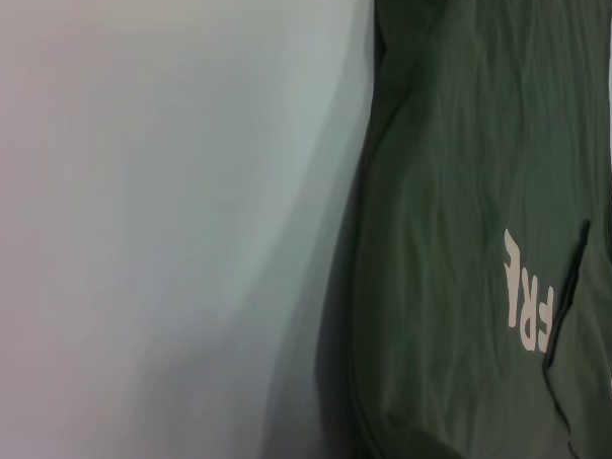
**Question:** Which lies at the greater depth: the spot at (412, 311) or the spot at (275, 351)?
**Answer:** spot at (412, 311)

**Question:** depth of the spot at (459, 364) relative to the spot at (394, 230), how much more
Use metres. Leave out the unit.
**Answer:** 0.070

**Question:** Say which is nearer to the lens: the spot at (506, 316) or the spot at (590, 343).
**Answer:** spot at (506, 316)

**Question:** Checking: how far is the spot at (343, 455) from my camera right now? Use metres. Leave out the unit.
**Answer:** 0.215

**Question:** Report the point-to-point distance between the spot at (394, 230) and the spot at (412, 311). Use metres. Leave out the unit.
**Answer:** 0.040

